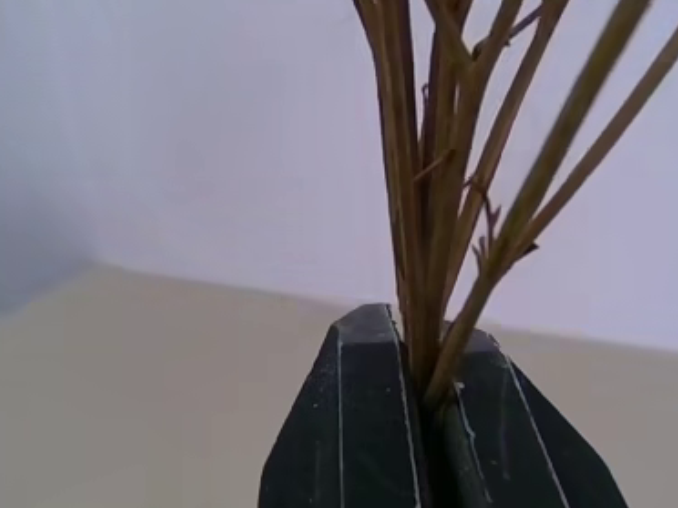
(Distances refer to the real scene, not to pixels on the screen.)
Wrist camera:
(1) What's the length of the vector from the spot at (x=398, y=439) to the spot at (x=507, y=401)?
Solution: 0.5 in
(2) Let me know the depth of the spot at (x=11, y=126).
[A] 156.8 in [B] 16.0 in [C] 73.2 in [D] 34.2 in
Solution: [D]
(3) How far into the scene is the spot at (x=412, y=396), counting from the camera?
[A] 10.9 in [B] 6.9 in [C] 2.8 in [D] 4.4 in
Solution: [C]
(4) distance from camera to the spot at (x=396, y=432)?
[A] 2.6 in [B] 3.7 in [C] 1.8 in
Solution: [A]
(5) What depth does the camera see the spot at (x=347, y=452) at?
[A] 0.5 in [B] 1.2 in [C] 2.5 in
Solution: [C]
